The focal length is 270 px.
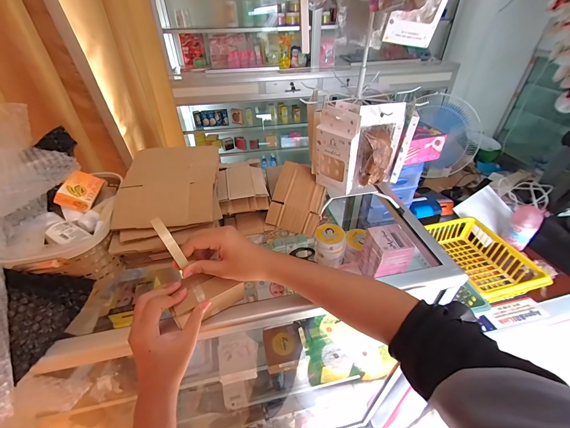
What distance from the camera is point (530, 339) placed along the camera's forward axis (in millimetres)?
1264

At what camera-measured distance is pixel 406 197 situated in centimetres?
78.8

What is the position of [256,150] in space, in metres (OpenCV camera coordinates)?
(-0.209, -0.465, 1.972)

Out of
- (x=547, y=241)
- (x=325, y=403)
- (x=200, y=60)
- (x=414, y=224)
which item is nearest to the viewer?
(x=414, y=224)

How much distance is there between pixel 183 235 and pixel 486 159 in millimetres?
2592

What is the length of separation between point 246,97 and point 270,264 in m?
1.629

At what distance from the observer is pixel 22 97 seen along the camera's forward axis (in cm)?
64.9

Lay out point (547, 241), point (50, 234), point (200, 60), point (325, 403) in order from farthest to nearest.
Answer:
1. point (200, 60)
2. point (325, 403)
3. point (547, 241)
4. point (50, 234)

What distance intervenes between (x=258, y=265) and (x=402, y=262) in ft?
1.220

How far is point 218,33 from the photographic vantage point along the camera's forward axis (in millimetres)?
1826

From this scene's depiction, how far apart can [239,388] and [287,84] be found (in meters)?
1.622

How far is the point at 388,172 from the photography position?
0.501 m

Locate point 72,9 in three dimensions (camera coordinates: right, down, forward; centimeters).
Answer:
(-63.4, -61.0, 80.8)

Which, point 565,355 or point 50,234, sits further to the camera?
point 565,355

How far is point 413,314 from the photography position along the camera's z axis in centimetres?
35.8

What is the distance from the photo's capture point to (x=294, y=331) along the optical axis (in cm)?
58.1

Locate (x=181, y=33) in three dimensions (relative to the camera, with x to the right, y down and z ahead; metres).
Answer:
(-0.687, -1.190, 1.788)

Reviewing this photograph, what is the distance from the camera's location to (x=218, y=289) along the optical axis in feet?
1.255

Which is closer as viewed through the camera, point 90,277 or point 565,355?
point 90,277

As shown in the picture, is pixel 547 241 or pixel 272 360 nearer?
pixel 272 360

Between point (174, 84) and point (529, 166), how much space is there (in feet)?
8.790

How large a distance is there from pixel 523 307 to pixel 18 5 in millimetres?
1310

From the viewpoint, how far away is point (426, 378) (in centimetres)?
33.4
